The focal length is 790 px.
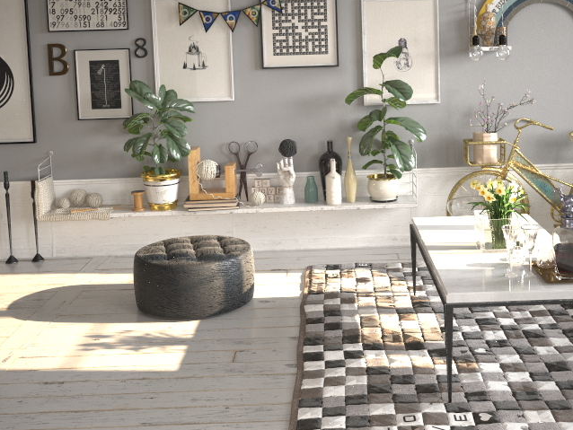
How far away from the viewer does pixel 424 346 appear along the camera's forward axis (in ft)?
13.7

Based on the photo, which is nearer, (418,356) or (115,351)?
(418,356)

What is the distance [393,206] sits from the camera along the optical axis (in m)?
5.80

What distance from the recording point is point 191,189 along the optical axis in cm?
589

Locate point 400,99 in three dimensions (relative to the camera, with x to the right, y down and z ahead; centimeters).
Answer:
(80, -81, 552)

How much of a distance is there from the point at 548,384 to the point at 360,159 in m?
2.74

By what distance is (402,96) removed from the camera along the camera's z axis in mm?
5545

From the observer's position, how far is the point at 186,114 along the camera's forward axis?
6038mm

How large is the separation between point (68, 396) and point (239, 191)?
252 centimetres

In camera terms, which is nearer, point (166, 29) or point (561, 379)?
point (561, 379)

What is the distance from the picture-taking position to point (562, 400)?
3.49m

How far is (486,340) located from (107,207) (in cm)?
305

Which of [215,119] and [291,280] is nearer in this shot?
[291,280]

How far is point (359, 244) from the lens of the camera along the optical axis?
20.2 feet

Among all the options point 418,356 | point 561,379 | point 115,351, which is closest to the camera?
point 561,379

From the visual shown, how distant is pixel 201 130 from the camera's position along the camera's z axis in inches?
238

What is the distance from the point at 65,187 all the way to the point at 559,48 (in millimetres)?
3904

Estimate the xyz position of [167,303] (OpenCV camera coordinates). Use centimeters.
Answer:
(-68, 50, 475)

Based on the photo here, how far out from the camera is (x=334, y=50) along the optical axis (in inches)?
230

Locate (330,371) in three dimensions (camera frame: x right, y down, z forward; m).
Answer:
(0.22, 0.74, 3.92)

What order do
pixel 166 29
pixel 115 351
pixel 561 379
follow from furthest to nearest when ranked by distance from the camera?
1. pixel 166 29
2. pixel 115 351
3. pixel 561 379

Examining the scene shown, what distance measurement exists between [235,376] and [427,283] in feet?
5.47

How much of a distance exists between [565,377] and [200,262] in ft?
6.89
